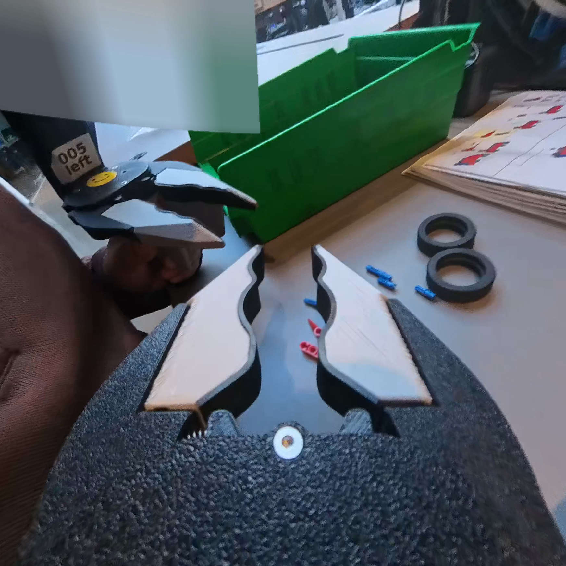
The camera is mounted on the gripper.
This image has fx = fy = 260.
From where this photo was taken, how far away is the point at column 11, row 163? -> It's 4.885 m away.
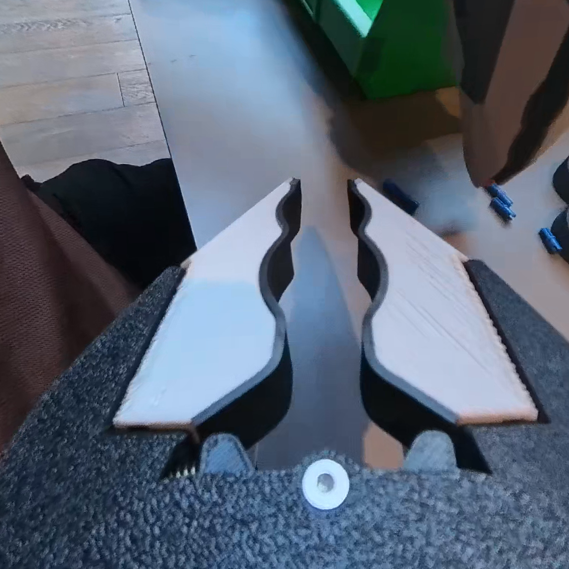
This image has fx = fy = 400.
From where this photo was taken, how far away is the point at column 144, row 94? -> It's 1.196 m away.
